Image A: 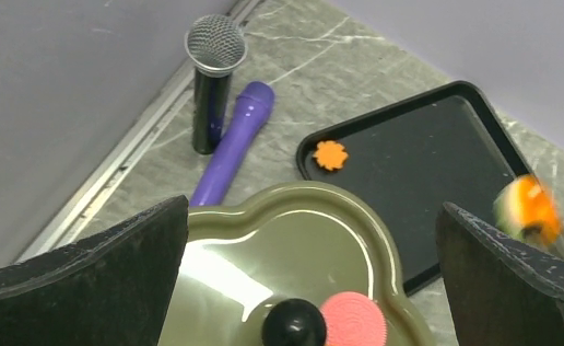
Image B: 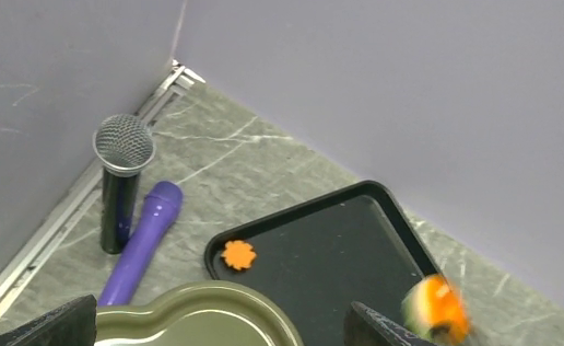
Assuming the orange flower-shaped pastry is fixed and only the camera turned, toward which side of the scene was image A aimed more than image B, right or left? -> left
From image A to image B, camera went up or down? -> up
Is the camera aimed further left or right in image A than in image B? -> left
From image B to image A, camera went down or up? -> down
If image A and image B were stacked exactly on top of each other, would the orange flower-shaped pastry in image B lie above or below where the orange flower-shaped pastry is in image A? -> below
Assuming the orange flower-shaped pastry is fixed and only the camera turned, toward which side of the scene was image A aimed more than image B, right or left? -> left
